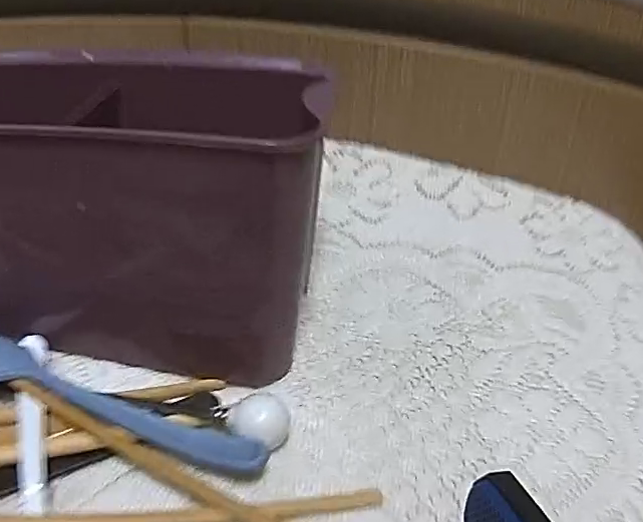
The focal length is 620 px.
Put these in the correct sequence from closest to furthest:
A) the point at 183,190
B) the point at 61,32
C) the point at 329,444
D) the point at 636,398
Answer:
1. the point at 183,190
2. the point at 329,444
3. the point at 636,398
4. the point at 61,32

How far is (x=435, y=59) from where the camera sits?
35.0cm

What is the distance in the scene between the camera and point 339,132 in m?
0.386

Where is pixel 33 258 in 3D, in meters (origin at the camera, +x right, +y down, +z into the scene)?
(-0.108, -0.002, 0.215)

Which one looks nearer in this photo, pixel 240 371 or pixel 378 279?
pixel 240 371

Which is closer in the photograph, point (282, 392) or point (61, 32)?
point (282, 392)

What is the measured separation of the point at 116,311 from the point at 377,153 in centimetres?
21.0

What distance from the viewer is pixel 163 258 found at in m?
0.209

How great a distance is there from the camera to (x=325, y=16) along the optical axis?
351mm

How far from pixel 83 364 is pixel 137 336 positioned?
32 millimetres

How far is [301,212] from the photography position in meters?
0.203

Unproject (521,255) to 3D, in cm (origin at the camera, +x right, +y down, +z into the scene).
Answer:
(11.1, -0.4, 33.0)

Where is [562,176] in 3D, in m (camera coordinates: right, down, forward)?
(0.156, -0.054, 0.375)

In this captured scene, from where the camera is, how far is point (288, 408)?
0.779ft

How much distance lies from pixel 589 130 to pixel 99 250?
0.973 feet

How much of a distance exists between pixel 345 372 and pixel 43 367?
122 millimetres

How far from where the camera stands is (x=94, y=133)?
182 mm

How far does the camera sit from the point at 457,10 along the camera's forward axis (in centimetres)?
33.2

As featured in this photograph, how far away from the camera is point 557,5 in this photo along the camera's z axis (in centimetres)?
31.5

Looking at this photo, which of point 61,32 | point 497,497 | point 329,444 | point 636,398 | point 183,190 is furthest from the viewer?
point 61,32

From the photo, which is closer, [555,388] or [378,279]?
[555,388]

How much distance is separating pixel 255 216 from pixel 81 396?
9.3cm

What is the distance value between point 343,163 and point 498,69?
0.111 m
